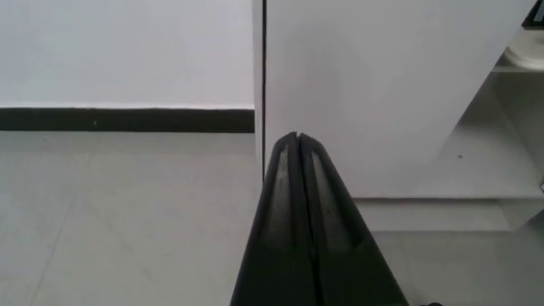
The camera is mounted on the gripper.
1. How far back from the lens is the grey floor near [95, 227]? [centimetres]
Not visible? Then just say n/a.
55.5
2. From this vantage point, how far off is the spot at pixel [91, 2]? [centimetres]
49.0
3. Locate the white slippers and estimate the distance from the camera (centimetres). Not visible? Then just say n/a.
n/a
